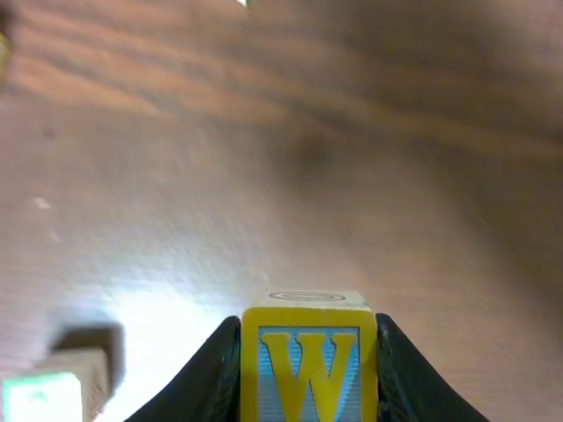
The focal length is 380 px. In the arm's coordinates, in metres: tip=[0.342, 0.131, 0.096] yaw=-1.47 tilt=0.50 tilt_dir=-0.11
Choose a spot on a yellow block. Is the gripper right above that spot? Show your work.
Yellow block: at (309, 380)
Spot straight below the gripper: (300, 348)
Error right in the picture ≈ 0.000 m
Error up in the picture ≈ -0.002 m
Picture right, in the arm's axes = (cos(yaw), sin(yaw)) = (cos(-1.47), sin(-1.47)) = (0.101, -0.995)
Picture up, in the arm's axes = (-sin(yaw), cos(yaw)) = (0.995, 0.101)
Move = error right × picture right + error up × picture up = 0.000 × (0.101, -0.995) + (-0.002) × (0.995, 0.101) = (-0.002, 0.000) m
Goal = tip + move = (0.342, 0.131) + (-0.002, 0.000) = (0.340, 0.131) m
Distance to move = √((-0.002)² + 0.000²) = 0.002 m
Lined up (within 0.02 m)? 0.002 < 0.02, so yes
